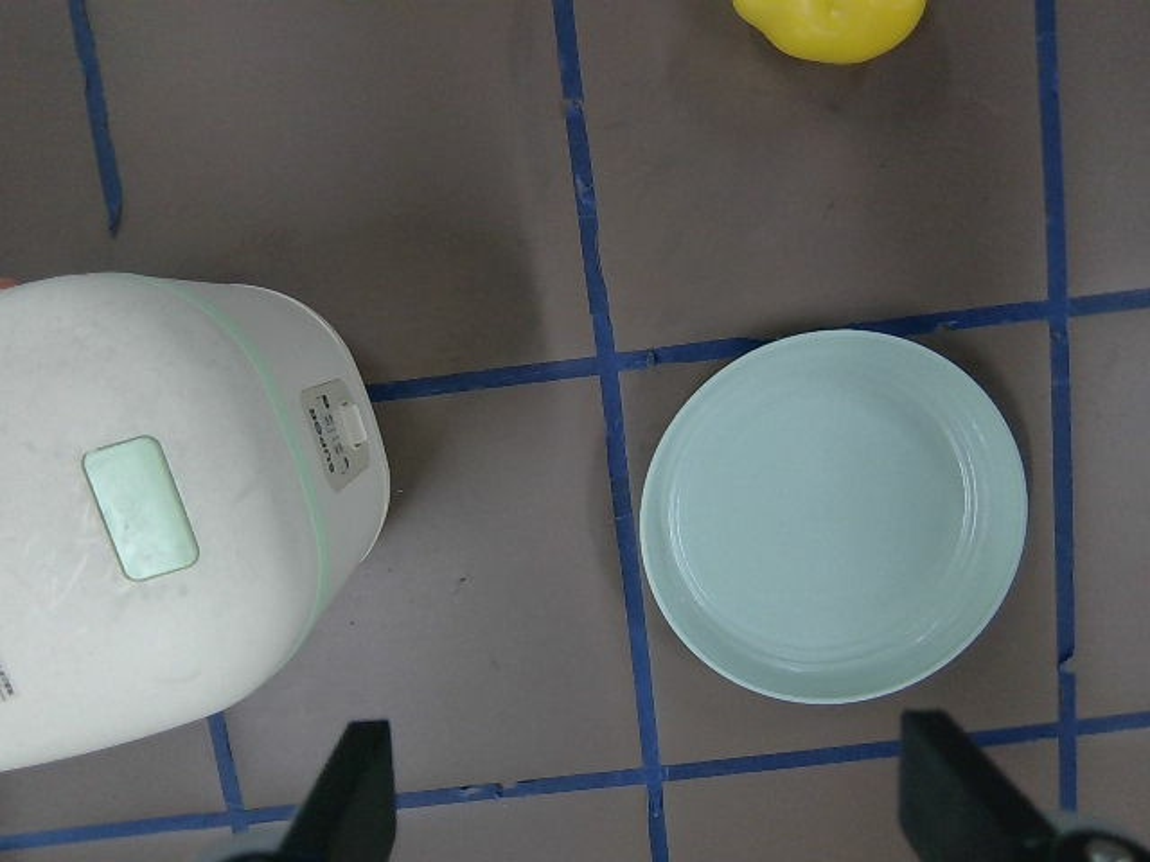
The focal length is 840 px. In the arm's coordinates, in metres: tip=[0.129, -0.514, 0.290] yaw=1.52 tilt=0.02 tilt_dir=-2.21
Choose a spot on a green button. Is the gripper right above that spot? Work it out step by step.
Green button: at (130, 474)
Spot straight below the gripper: (610, 480)
Gap right in the picture ≈ -0.158 m
Gap up in the picture ≈ 0.036 m
Picture right, in the arm's axes = (cos(yaw), sin(yaw)) = (cos(1.52), sin(1.52)) = (0.051, 0.999)
Picture up, in the arm's axes = (-sin(yaw), cos(yaw)) = (-0.999, 0.051)
Move = gap right × picture right + gap up × picture up = -0.158 × (0.051, 0.999) + 0.036 × (-0.999, 0.051) = (-0.044, -0.156) m
Goal = tip + move = (0.129, -0.514) + (-0.044, -0.156) = (0.085, -0.670) m
Distance to move = √((-0.044)² + (-0.156)²) = 0.162 m
Lined up (within 0.02 m)? 0.162 ≥ 0.02, so no
